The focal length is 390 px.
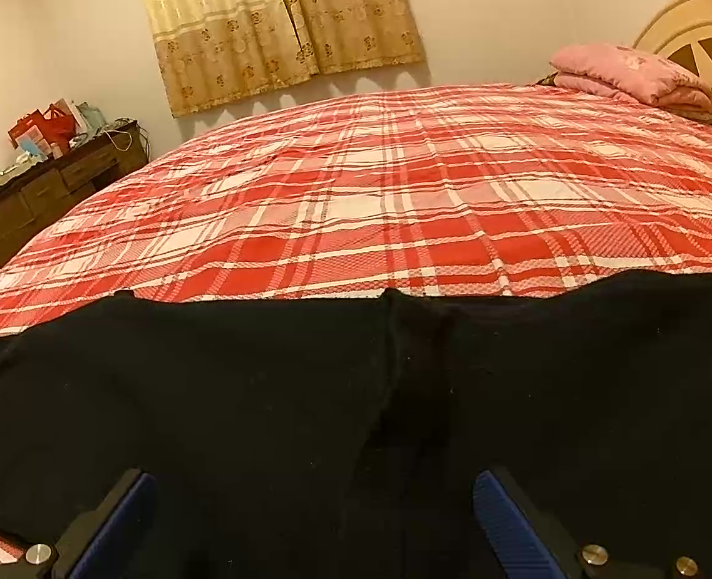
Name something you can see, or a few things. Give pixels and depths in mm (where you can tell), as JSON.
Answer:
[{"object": "red plaid bed", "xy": [403, 211], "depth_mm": 289}, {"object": "pink folded blanket", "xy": [635, 76]}, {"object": "dresser", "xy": [59, 186], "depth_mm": 1478}, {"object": "black pants", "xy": [247, 430], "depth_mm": 129}]

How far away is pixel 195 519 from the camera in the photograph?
4.10 inches

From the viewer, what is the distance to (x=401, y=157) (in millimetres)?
419

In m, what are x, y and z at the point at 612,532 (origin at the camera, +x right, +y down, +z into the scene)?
(0.079, 0.065, 0.077)

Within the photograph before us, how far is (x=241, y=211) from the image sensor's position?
35.1 cm

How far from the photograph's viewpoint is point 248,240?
288 millimetres

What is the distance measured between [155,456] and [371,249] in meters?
0.172

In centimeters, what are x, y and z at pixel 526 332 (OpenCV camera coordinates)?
(6.7, 1.4, 14.0)

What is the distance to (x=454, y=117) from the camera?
1.989 ft

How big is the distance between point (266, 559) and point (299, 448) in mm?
40

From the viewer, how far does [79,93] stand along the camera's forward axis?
6.481 feet

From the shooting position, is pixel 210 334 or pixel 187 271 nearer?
pixel 210 334

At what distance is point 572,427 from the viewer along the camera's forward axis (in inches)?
4.23

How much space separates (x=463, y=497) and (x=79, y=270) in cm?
42.7

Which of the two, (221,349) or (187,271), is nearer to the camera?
(221,349)

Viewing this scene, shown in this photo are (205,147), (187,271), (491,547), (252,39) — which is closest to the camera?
(491,547)

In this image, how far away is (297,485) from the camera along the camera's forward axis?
0.110 m

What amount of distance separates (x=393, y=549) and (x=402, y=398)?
5.0 cm
